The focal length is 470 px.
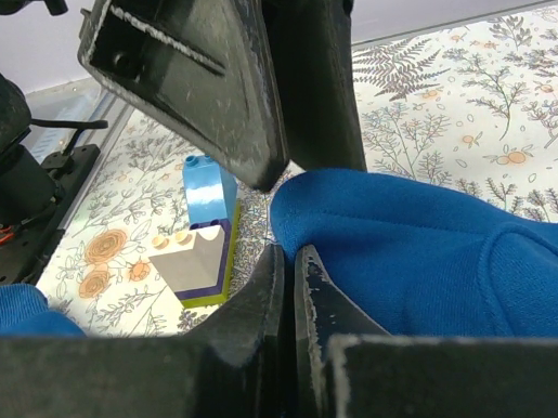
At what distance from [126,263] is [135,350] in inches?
14.63

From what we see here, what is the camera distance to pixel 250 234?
0.37 metres

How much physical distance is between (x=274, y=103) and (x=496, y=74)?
36.1 cm

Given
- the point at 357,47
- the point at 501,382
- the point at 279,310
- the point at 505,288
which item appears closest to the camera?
the point at 501,382

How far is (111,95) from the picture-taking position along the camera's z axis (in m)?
0.65

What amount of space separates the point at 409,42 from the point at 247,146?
1.433 ft

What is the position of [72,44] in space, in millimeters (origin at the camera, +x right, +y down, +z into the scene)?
(-303, -241, 685)

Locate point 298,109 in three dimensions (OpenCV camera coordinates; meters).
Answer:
(0.007, -0.037, 0.174)

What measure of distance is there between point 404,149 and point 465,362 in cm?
36.6

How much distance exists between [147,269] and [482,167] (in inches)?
10.57

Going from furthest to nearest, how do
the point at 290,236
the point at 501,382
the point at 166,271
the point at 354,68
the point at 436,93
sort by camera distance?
the point at 354,68 → the point at 436,93 → the point at 166,271 → the point at 290,236 → the point at 501,382

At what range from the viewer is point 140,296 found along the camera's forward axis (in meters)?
0.35

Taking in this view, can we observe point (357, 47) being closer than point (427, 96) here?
No

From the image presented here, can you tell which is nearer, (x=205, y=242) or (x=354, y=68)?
(x=205, y=242)

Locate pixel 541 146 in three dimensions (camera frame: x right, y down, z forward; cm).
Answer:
(19.4, -4.6, 33.8)

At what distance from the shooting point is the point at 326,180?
148mm

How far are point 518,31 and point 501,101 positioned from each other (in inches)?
4.85

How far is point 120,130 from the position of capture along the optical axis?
0.56 meters

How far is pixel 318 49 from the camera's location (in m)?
0.17

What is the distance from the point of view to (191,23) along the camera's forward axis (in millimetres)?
150

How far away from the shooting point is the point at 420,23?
0.60m

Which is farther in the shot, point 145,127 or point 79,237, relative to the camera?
point 145,127

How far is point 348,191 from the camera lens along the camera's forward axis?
0.15 metres
